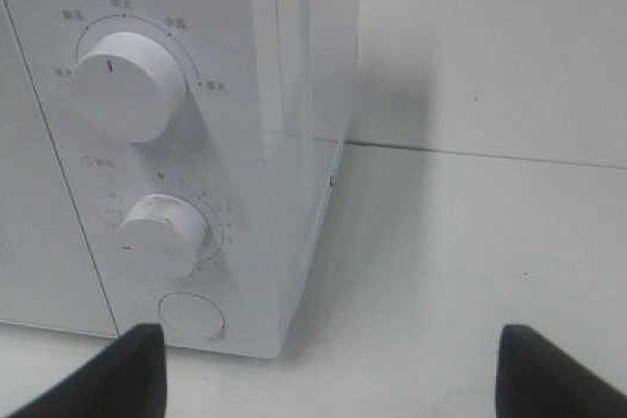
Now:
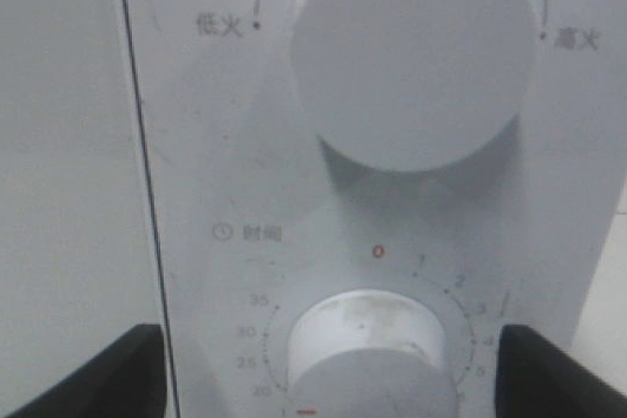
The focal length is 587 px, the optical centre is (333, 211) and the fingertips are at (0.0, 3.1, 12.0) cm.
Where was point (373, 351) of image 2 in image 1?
[145, 220]
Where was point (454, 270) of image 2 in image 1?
[199, 187]
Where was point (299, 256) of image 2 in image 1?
[125, 175]
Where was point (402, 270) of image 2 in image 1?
[175, 185]
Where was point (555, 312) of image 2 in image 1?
[255, 211]
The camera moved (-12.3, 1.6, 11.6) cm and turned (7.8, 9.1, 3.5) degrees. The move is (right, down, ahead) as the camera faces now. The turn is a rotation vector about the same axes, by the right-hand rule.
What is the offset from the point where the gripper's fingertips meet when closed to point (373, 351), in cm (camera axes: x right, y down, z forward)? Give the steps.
Same point in image 1: (145, 220)
Lens distortion: small
Corrected for the turn = (145, 220) rotated by (-7.8, -9.1, -3.5) degrees = (36, 320)
Disparity in x = 36 − 373 = -337 px
Pixels from centre = 36 − 333 = -297 px
Depth = (focal length × move right − pixels from centre × move ahead) / disparity = (587 × (-12.3) − (-297) × 11.6) / (-337) = (-7220.1 − (-3445.2)) / (-337) = -3774.9 / (-337) = 11.2 cm
Right of the camera = (x − centre x) × depth / focal length = (373 − 333) × 11.2 / 587 = 0.8 cm
Down from the camera = (y − centre y) × depth / focal length = (351 − 211) × 11.2 / 587 = 2.7 cm
Offset = (right, down, depth) − fingertips = (0.8, 2.7, 11.2) − (0.0, 3.1, 12.0) = (0.8, -0.4, -0.8) cm
Would closing now pinch that exact spot? yes
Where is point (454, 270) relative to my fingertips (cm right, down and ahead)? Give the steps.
Same point in image 1: (199, 187)
Lens distortion: small
Corrected for the turn = (199, 187) rotated by (-7.8, -9.1, -3.5) degrees = (97, 280)
Disparity in x = 97 − 454 = -357 px
Pixels from centre = 97 − 333 = -236 px
Depth = (focal length × move right − pixels from centre × move ahead) / disparity = (587 × (-12.3) − (-236) × 11.6) / (-357) = (-7220.1 − (-2737.6)) / (-357) = -4482.5 / (-357) = 12.6 cm
Right of the camera = (x − centre x) × depth / focal length = (454 − 333) × 12.6 / 587 = 2.6 cm
Down from the camera = (y − centre y) × depth / focal length = (270 − 211) × 12.6 / 587 = 1.3 cm
Offset = (right, down, depth) − fingertips = (2.6, 1.3, 12.6) − (0.0, 3.1, 12.0) = (2.6, -1.8, 0.6) cm
Would closing now pinch that exact spot? maybe
